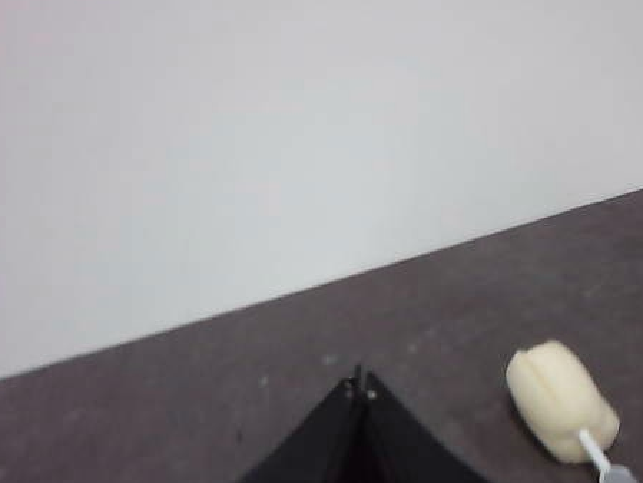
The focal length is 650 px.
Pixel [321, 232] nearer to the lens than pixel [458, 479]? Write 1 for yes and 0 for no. 0
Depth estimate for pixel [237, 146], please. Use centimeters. 74.6 cm or so.
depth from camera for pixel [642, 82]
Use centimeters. Pixel [642, 82] sits about 82.0 cm away.
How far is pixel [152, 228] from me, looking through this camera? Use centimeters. Somewhere near 75.5 cm.
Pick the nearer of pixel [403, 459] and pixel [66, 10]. Pixel [403, 459] sits closer.
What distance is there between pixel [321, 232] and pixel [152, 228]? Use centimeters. 19.6 cm
